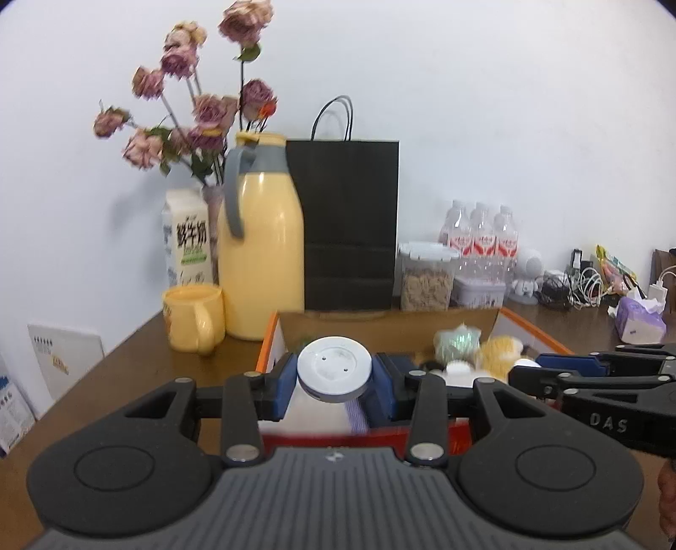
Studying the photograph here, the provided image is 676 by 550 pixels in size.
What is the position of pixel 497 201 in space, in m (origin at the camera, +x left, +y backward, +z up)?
(-0.395, -0.682, 0.199)

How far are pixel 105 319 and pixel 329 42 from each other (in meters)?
0.950

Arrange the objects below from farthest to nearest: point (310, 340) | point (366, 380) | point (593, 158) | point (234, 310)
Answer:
point (593, 158), point (234, 310), point (310, 340), point (366, 380)

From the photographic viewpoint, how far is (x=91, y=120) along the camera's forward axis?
0.594m

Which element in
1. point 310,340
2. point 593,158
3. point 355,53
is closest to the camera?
point 310,340

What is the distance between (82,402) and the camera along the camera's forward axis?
10.55 inches

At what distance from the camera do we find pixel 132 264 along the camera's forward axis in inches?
27.71

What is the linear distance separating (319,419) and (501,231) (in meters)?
0.641

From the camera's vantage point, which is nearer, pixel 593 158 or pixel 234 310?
pixel 234 310

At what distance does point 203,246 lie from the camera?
0.540 m

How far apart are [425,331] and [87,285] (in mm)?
900

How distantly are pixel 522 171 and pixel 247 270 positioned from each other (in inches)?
27.11

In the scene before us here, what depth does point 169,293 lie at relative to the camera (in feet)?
1.451

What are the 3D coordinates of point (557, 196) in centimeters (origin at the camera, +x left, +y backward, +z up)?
(-60.0, -67.7, 23.1)

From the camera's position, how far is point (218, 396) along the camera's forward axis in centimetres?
9.2

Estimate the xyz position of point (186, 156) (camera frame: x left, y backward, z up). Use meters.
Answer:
(0.300, -0.546, 0.253)

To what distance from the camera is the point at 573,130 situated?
0.623m

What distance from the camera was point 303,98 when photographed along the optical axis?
61.5cm

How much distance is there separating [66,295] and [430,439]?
42.62 inches

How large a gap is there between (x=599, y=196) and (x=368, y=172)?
29.12 inches

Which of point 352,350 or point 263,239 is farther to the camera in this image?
point 263,239

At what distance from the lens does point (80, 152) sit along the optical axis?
616mm

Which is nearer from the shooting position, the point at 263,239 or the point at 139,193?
the point at 263,239
